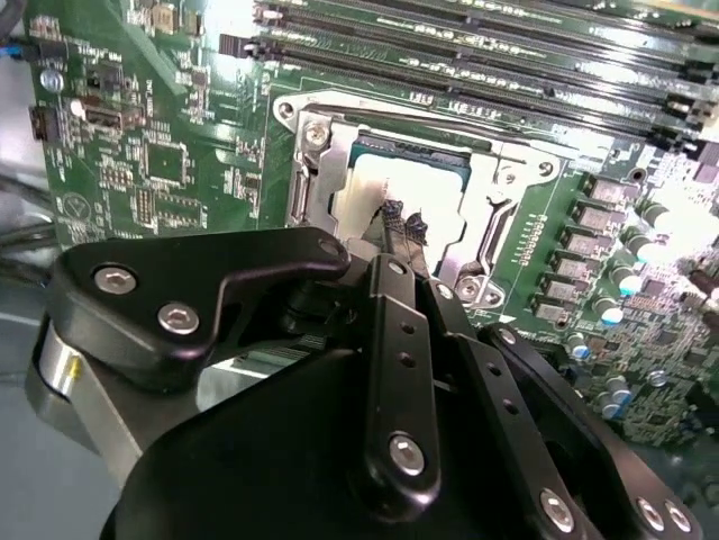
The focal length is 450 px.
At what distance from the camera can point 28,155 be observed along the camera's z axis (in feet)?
0.637

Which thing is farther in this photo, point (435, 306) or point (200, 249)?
point (435, 306)

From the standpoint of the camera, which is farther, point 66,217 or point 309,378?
point 66,217

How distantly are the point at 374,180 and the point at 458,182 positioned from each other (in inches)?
1.16

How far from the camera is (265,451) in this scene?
0.203 ft

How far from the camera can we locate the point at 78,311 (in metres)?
0.067

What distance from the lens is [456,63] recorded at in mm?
143

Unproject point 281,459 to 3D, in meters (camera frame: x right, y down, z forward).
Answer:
(-0.011, 0.027, 0.062)

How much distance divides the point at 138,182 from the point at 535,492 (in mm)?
174

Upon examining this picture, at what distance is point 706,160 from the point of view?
13.3cm

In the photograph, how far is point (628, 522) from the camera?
7.4 centimetres

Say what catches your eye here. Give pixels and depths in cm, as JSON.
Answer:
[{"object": "cpu cover", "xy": [494, 187], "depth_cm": 15.9}, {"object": "green motherboard", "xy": [169, 169], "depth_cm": 17.4}]

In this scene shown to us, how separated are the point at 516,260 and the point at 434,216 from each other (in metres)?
0.040

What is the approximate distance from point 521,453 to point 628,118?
0.124 meters

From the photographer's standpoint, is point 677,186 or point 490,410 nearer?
point 490,410

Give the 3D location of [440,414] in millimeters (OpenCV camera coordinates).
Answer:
(16, 28, 85)

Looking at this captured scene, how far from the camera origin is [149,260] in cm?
8.0

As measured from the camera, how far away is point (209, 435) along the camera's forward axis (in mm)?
60
